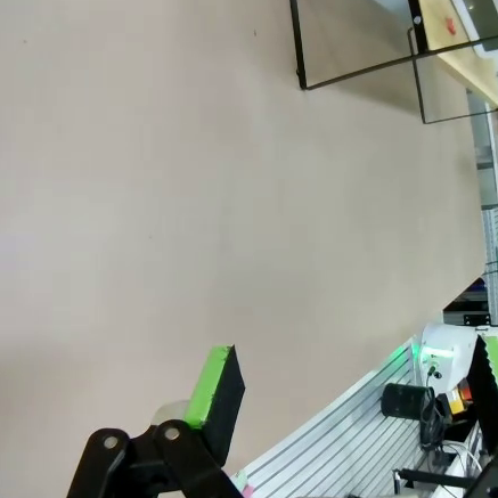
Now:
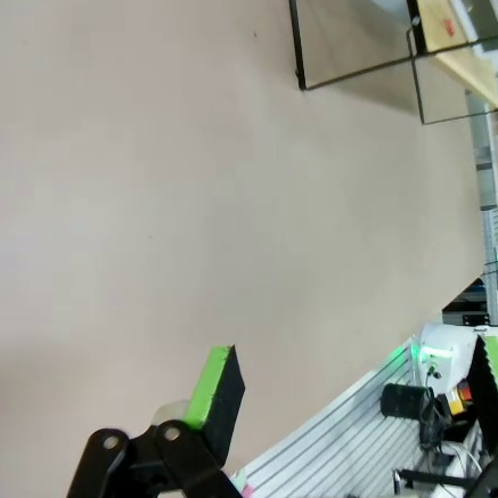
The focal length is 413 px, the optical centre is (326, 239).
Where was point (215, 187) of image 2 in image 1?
[215, 187]
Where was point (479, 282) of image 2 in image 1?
[480, 281]
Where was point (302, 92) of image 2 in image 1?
[303, 92]
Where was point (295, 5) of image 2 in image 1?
[296, 4]
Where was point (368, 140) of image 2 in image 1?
[369, 140]
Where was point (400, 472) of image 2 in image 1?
[400, 471]
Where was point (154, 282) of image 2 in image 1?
[153, 282]
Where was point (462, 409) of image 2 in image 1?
[462, 409]
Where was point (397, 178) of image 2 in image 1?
[398, 177]
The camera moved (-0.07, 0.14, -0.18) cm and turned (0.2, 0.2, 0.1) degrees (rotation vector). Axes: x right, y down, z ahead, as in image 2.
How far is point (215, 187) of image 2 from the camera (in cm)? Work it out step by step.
Same point in image 1: (215, 187)
Lens distortion: small
With the camera's turn undone = (215, 187) rotated by (-0.2, -0.2, -0.1) degrees = (213, 189)
Disparity in x = 213 − 215 = -2 px, too small to triangulate
Depth by eye ≈ 35.6 cm
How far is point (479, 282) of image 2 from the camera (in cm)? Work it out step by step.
Same point in image 1: (480, 281)
Lens distortion: too large to triangulate
Depth by eye ≈ 227.6 cm
